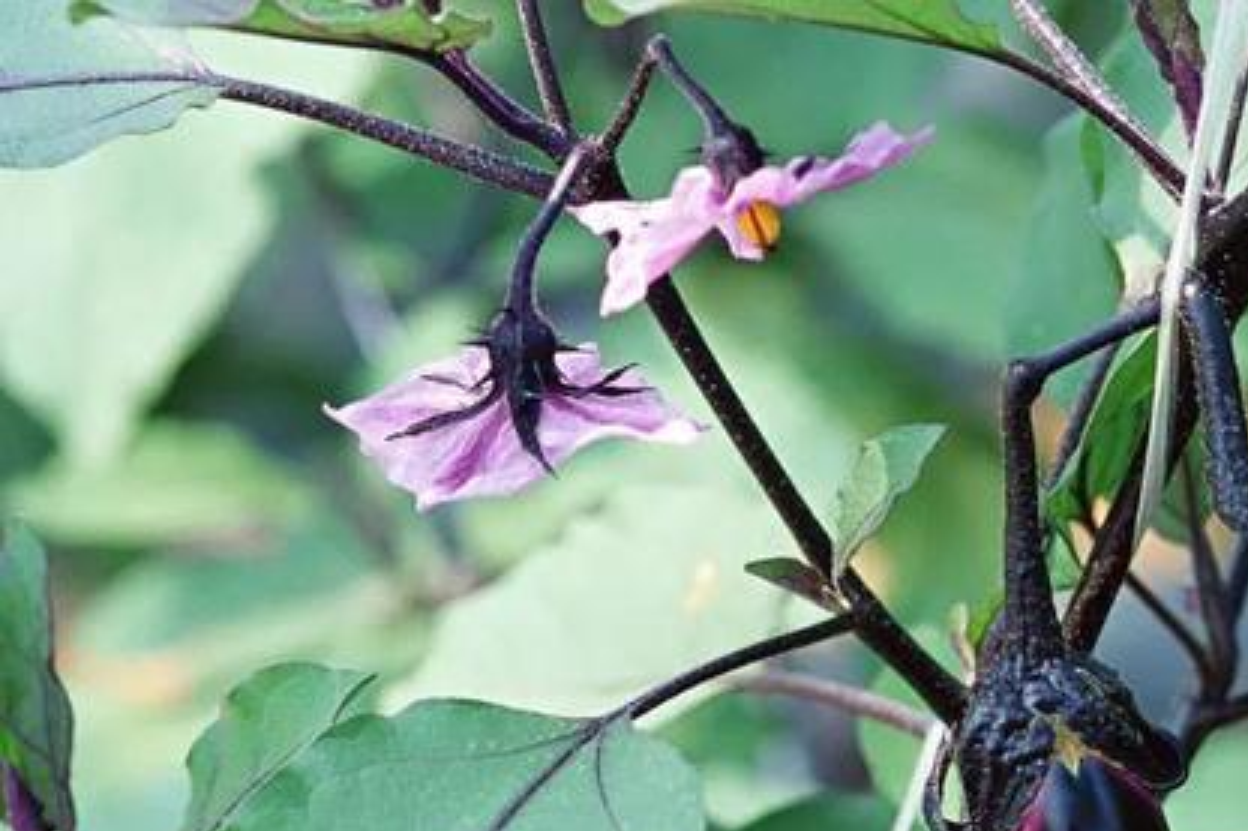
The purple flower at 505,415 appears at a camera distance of 60.5 centimeters.
